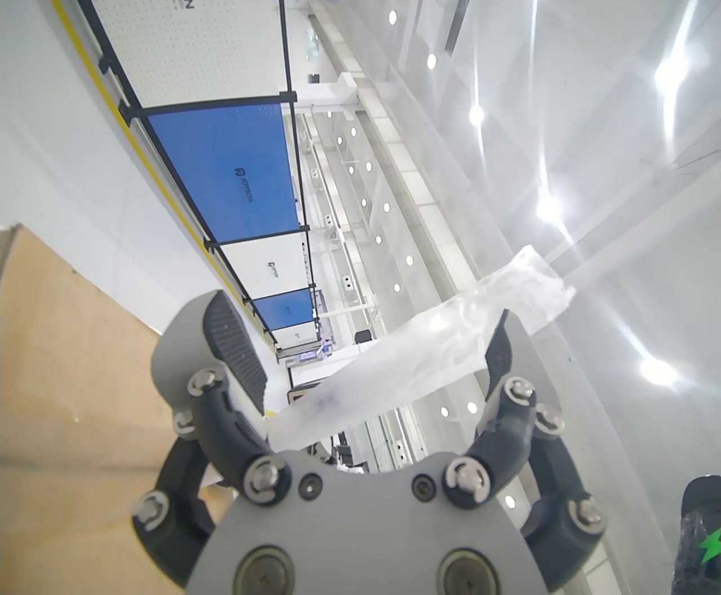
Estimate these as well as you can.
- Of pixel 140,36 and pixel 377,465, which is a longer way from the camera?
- Pixel 377,465
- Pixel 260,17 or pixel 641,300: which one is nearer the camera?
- Pixel 260,17
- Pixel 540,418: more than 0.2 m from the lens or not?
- No
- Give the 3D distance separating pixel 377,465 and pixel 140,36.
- Approximately 7.85 m
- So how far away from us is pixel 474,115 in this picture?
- Approximately 5.08 m
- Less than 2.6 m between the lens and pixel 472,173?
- No
